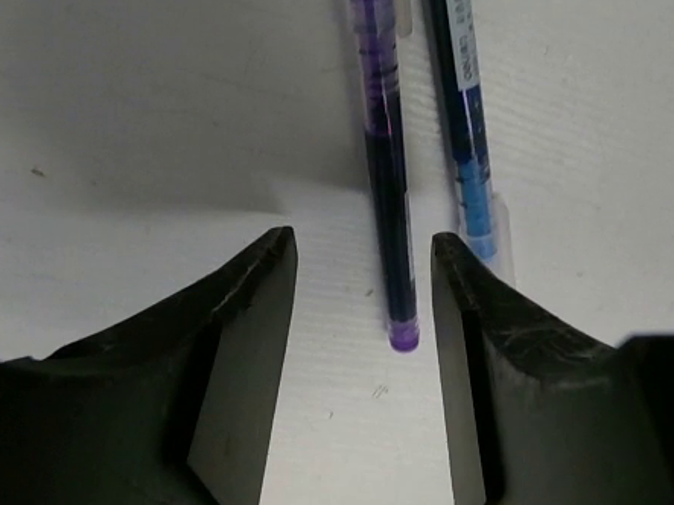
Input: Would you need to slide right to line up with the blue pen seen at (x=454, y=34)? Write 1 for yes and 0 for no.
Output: 1
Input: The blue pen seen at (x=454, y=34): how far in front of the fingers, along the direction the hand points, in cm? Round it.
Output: 3 centimeters
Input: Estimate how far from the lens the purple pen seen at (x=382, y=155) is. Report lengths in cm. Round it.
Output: 15 centimeters
